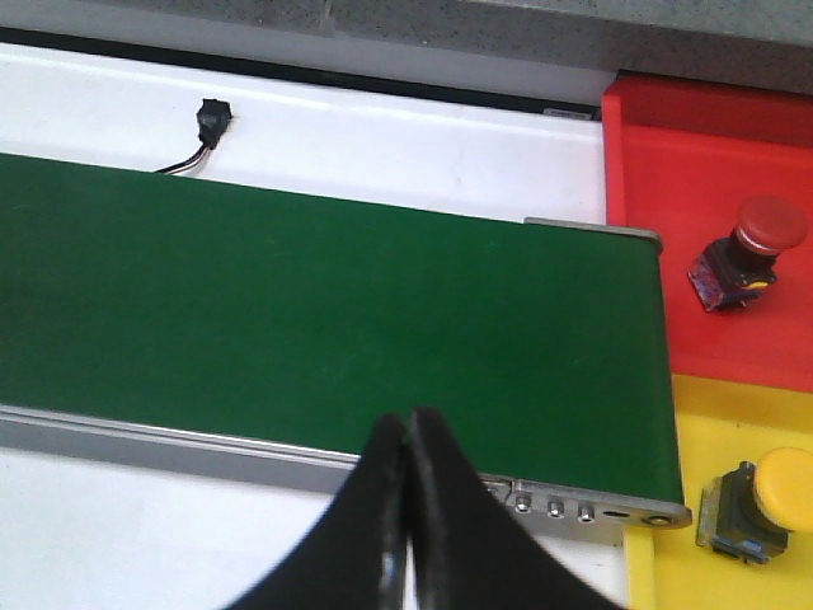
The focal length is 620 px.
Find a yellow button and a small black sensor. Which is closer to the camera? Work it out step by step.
Yellow button: pixel (765, 501), depth ≈ 27.9 cm
Small black sensor: pixel (210, 118), depth ≈ 46.8 cm
Compare the depths: 27.9 < 46.8
Answer: yellow button
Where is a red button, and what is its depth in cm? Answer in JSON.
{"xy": [747, 250], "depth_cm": 35.7}
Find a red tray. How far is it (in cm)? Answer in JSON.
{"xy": [686, 151], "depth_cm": 48.0}
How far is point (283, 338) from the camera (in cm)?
30.9
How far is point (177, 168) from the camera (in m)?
0.446
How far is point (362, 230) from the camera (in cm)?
34.5
